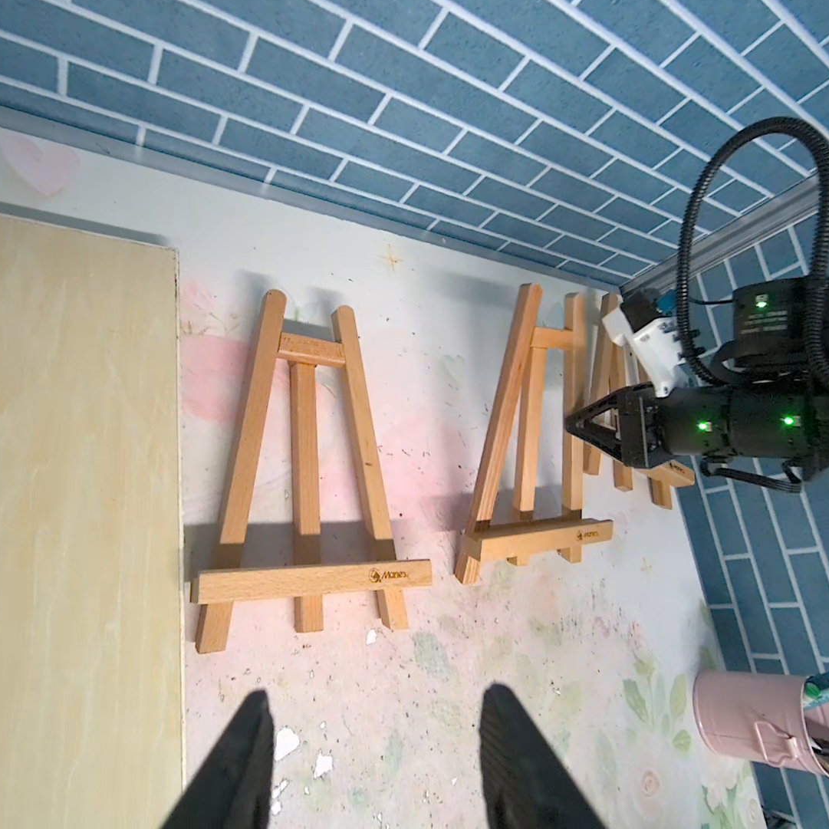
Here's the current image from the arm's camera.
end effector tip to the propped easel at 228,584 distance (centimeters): 29
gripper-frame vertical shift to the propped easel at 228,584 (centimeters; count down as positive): 18
